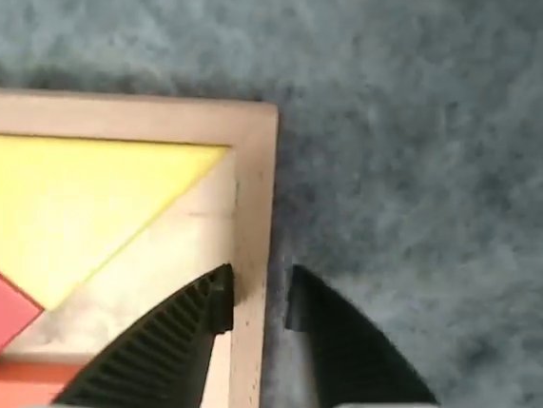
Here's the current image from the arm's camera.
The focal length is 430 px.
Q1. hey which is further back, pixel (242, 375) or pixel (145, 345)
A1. Pixel (242, 375).

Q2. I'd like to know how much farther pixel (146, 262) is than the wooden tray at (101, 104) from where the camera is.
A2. 22 mm.

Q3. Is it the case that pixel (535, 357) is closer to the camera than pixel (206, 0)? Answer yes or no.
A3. No.

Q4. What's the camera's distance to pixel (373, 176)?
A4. 115 mm.

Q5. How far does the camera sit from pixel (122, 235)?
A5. 114 mm.

